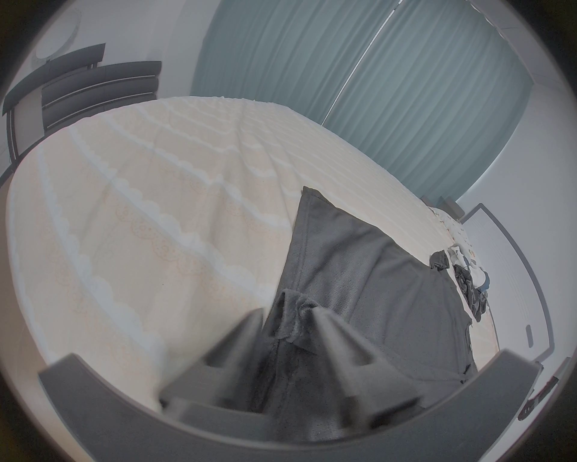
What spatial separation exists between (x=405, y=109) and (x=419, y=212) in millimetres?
1087

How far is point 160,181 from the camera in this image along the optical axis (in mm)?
138

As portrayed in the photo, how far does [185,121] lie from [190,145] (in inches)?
4.72

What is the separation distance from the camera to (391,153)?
4.126 ft

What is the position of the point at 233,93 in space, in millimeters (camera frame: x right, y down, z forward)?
(-615, -1538, 1330)

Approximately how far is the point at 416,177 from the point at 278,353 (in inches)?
76.37

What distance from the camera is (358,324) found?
121 mm

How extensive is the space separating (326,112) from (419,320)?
163.7 centimetres

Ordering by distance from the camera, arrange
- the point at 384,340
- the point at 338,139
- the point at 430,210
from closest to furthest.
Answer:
the point at 384,340 → the point at 338,139 → the point at 430,210

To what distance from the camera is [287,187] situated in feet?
0.764

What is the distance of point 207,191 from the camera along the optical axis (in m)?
0.158

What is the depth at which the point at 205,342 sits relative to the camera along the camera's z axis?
0.262 ft

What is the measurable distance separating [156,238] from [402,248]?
0.407m

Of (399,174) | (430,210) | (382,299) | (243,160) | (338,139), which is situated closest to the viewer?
(382,299)

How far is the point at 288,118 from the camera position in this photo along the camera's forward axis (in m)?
0.663

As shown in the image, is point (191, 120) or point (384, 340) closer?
point (384, 340)

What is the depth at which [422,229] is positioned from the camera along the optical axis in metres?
0.505

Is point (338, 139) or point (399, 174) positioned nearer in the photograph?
point (338, 139)

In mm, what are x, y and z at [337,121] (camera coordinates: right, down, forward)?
(461, -1030, 1246)

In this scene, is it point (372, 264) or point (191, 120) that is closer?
point (372, 264)

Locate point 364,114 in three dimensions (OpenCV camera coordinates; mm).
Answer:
(698, -1062, 1125)

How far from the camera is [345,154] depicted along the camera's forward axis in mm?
623

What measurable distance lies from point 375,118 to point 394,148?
341 mm
